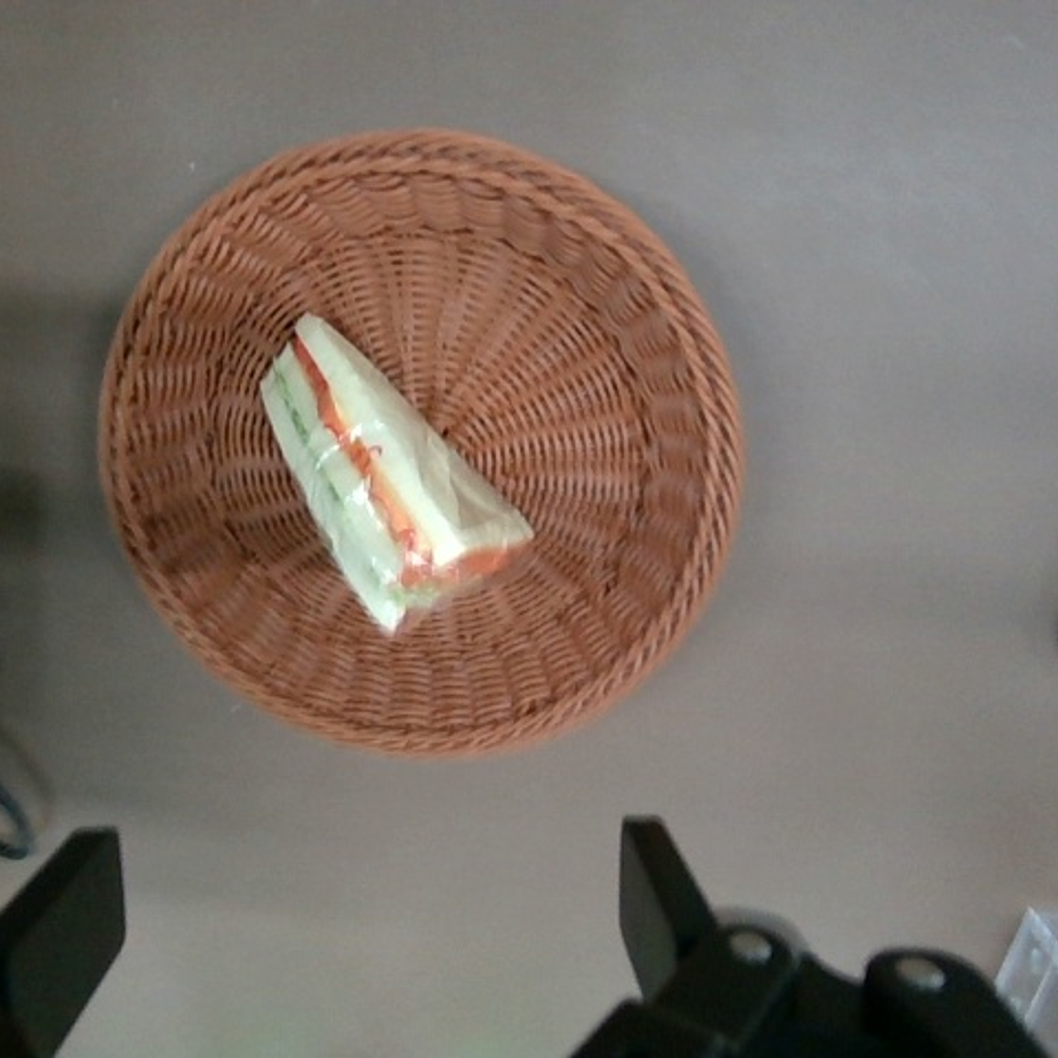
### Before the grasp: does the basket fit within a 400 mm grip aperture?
Yes

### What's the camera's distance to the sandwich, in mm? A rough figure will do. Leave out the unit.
343

